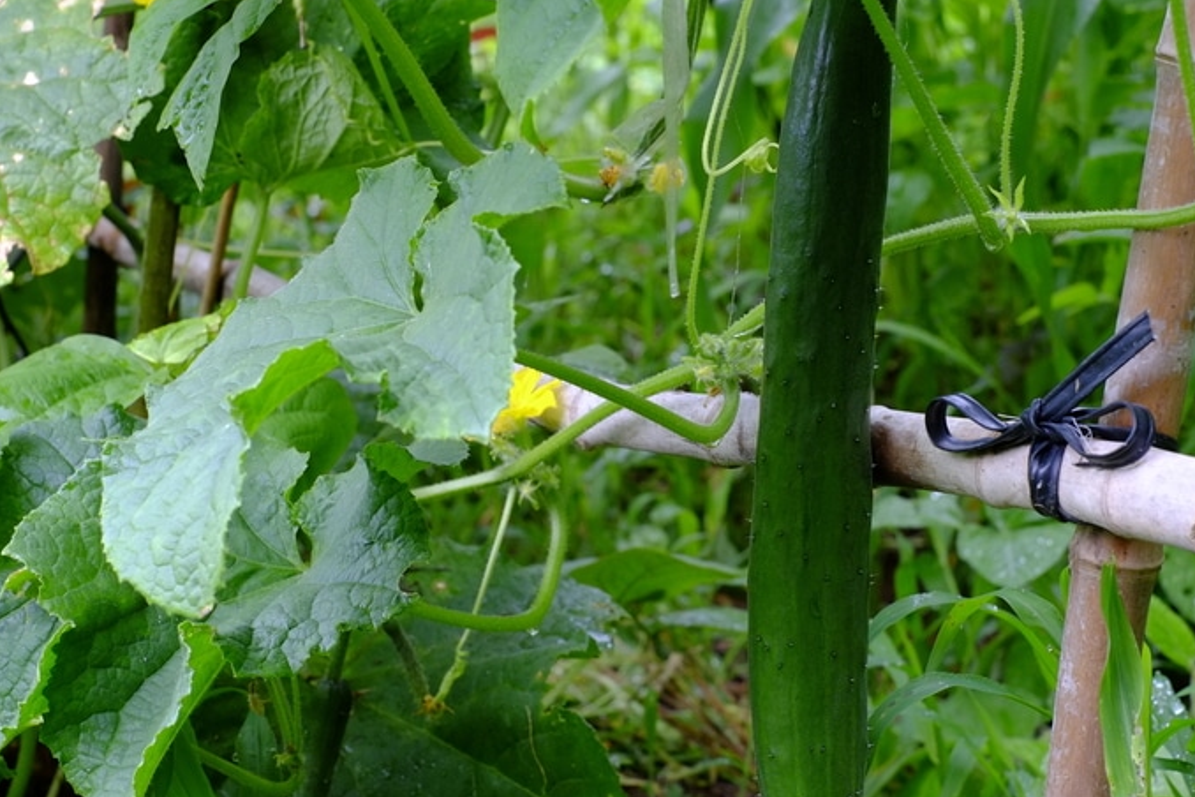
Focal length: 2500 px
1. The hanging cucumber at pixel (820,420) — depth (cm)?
Looking through the camera, the hanging cucumber at pixel (820,420) is about 76.1 centimetres away.
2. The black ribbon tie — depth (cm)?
Looking through the camera, the black ribbon tie is about 73.7 centimetres away.
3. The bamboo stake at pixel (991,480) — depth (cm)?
Looking through the camera, the bamboo stake at pixel (991,480) is about 75.4 centimetres away.
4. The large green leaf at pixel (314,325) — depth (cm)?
Looking through the camera, the large green leaf at pixel (314,325) is about 71.8 centimetres away.
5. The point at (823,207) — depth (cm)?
Looking through the camera, the point at (823,207) is about 75.6 centimetres away.
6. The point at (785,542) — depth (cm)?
Looking through the camera, the point at (785,542) is about 77.7 centimetres away.
